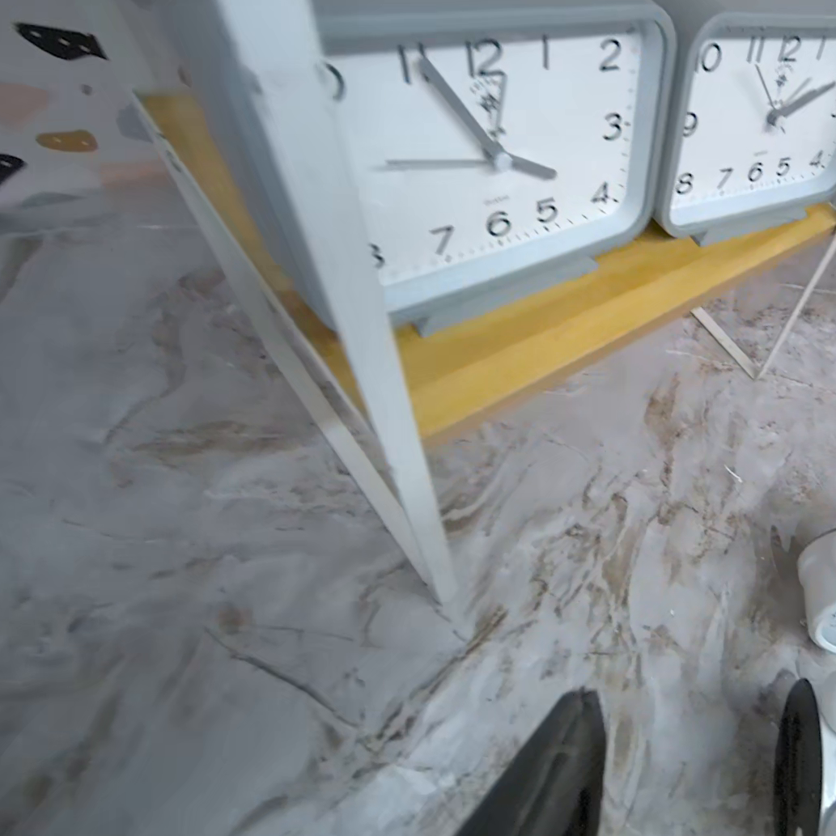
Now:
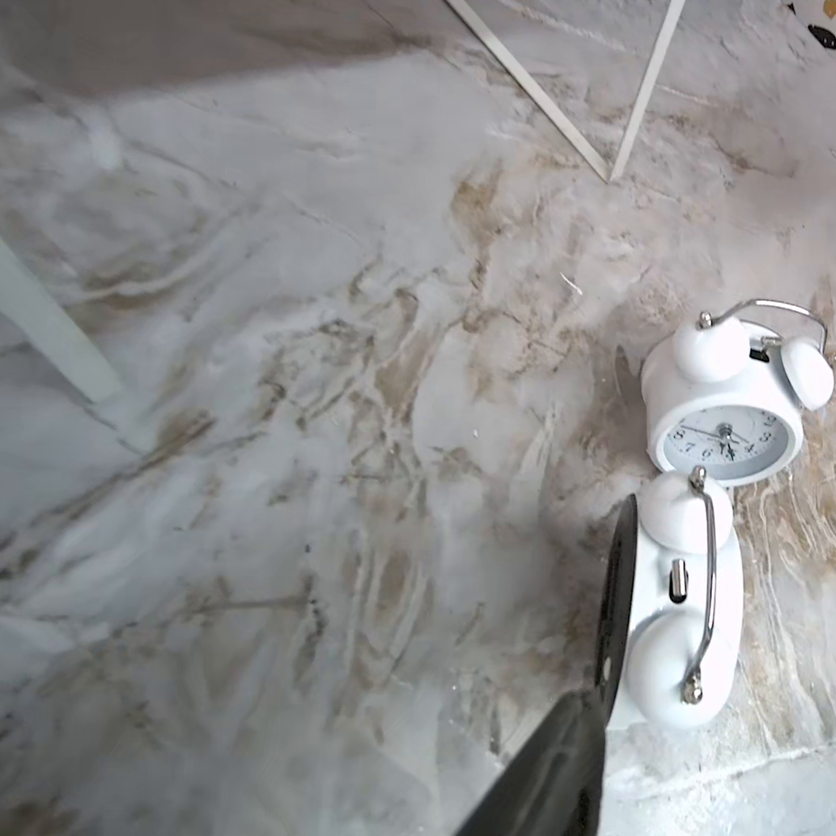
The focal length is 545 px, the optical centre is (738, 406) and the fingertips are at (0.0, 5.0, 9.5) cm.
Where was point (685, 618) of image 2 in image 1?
out of view
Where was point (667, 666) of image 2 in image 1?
out of view
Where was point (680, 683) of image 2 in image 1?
out of view
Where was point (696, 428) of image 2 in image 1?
out of view
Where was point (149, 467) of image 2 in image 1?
[471, 651]
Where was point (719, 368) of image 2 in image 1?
out of view
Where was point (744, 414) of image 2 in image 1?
out of view
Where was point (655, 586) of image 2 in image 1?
out of view
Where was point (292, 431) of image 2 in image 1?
[553, 618]
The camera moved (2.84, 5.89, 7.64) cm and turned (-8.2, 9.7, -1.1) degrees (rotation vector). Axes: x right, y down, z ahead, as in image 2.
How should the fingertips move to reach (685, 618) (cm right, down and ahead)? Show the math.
In image 1: out of view, so can't triangulate
Depth ≈ 18.7 cm
Right of the camera ≈ -1.8 cm
Down from the camera ≈ 6.8 cm
Offset = (right, down, depth) - fingertips = (-1.8, 6.8, 18.7) - (0.0, 5.0, 9.5) = (-1.8, 1.8, 9.2) cm
Between the fingers? no
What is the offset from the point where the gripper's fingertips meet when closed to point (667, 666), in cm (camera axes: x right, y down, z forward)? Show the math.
In image 1: out of view, so can't triangulate
Depth ≈ 17.7 cm
Right of the camera ≈ -2.3 cm
Down from the camera ≈ 7.9 cm
Offset = (right, down, depth) - fingertips = (-2.3, 7.9, 17.7) - (0.0, 5.0, 9.5) = (-2.3, 2.9, 8.2) cm
Between the fingers? no
